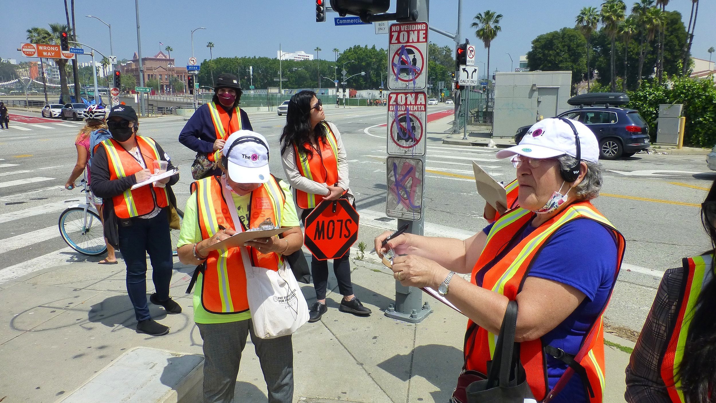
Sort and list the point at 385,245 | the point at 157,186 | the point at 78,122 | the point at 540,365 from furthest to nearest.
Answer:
the point at 78,122
the point at 157,186
the point at 385,245
the point at 540,365

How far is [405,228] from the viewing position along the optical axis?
106 inches

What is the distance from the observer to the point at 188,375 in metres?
3.00

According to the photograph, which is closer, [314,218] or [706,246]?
[314,218]

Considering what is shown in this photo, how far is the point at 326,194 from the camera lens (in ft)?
13.9

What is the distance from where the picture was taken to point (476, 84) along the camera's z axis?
70.4ft

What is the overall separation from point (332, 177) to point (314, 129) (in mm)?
446

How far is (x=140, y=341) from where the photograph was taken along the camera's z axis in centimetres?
399

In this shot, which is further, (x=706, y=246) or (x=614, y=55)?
(x=614, y=55)

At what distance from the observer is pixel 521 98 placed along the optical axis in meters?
22.3

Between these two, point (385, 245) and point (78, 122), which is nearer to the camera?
point (385, 245)

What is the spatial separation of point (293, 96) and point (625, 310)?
371cm

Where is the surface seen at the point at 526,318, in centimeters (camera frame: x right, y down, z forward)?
(58, 40, 168)

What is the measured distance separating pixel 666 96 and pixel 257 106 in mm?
45256

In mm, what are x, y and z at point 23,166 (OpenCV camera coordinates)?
(-9030, -935, 13195)

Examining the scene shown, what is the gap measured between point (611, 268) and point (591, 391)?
467 millimetres

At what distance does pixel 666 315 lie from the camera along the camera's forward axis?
1.42m

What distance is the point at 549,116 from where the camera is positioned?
21.4 m

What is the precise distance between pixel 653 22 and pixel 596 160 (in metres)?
52.4

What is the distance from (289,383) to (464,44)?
61.5ft

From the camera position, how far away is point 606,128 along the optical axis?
16.0 meters

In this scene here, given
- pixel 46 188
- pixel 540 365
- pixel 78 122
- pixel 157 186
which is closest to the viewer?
pixel 540 365

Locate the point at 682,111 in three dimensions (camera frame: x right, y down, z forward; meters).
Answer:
(13.10, -3.61, 19.72)
